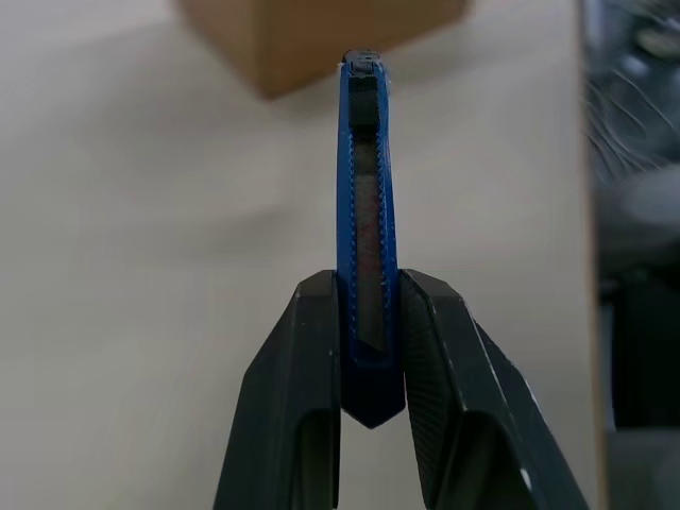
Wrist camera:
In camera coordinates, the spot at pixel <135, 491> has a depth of 100 mm.
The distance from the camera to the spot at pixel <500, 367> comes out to 64 mm.
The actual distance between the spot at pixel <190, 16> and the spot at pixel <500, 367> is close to 233 mm.
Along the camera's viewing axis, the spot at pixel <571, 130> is 189 mm out.
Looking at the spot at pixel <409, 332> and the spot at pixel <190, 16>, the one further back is the spot at pixel <190, 16>.
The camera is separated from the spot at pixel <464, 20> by 235 mm.
